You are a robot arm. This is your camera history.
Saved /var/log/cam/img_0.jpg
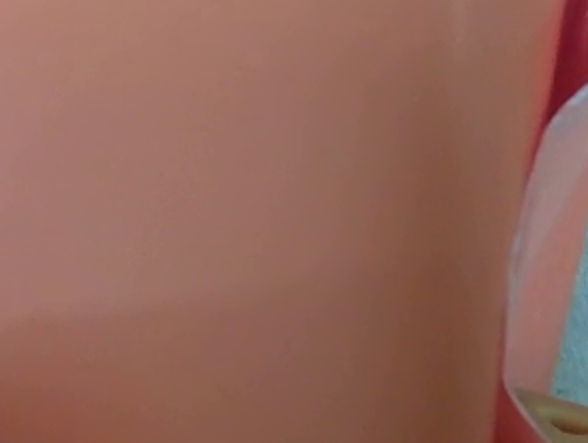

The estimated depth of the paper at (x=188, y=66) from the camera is 8.0 centimeters.
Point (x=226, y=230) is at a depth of 7.7 centimeters.
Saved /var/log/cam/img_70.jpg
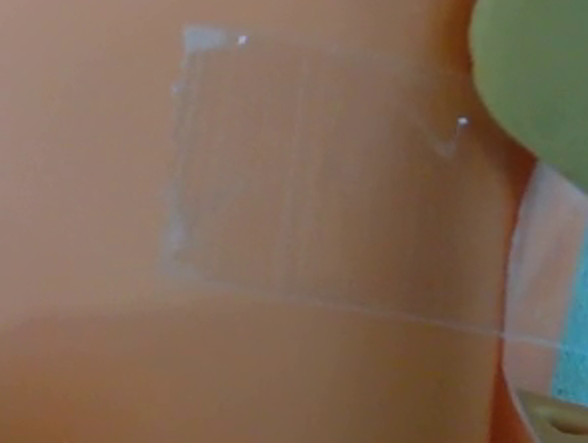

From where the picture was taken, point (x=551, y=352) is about 12.9 centimeters away.
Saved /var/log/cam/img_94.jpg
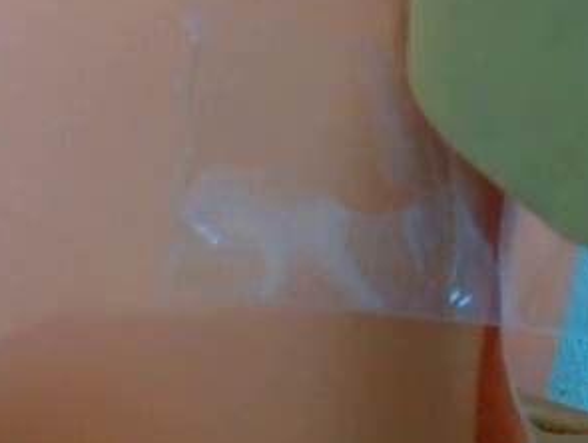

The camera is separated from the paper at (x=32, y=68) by 8.5 centimeters.
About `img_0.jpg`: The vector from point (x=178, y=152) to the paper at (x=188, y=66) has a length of 0.9 centimeters.
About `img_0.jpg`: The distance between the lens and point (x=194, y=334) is 7.7 centimeters.
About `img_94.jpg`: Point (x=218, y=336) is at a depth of 7.4 centimeters.
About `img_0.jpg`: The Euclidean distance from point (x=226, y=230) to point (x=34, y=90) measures 2.8 centimeters.
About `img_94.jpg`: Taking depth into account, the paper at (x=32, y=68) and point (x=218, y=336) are 3.8 centimeters apart.
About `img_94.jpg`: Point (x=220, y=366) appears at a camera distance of 7.4 centimeters.
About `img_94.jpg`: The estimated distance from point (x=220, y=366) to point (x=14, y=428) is 2.6 centimeters.
